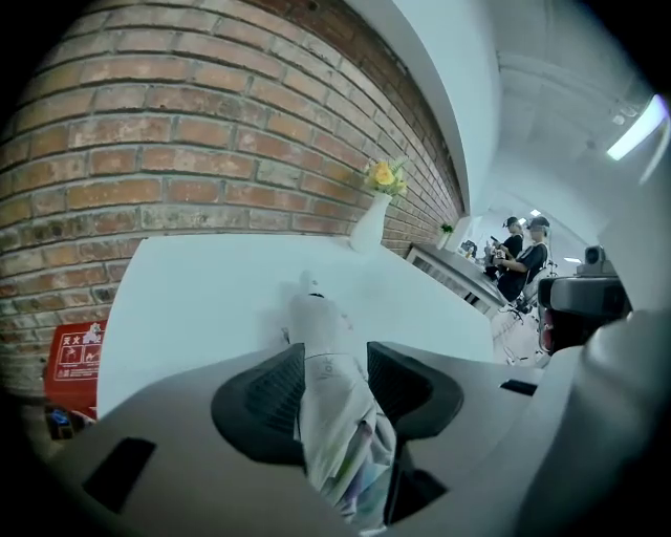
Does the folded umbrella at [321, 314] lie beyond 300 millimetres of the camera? No.
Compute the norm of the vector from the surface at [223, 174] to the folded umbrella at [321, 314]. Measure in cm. 33.7 centimetres.
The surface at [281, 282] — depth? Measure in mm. 266 millimetres.
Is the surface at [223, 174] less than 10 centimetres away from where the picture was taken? No.
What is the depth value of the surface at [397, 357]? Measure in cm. 7.1 centimetres.
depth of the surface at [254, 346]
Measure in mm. 156 millimetres.
